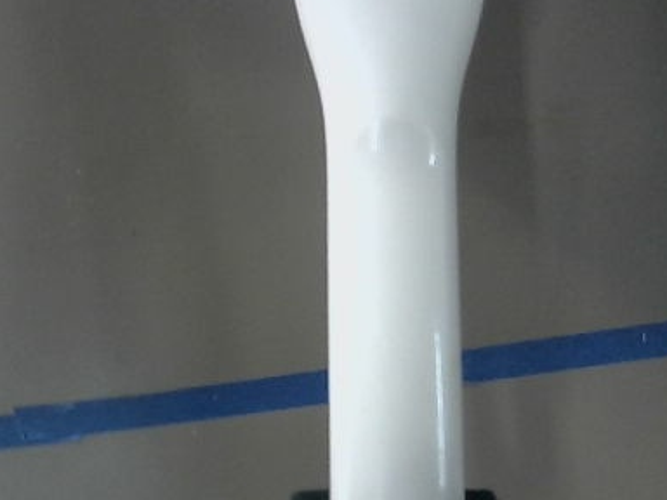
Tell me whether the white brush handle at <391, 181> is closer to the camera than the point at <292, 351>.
Yes

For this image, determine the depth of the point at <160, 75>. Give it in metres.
0.202 m

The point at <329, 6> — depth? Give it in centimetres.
14.0 cm

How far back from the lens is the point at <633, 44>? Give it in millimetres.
200 mm

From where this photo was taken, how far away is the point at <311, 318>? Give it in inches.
8.4 in

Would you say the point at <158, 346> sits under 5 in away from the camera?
No

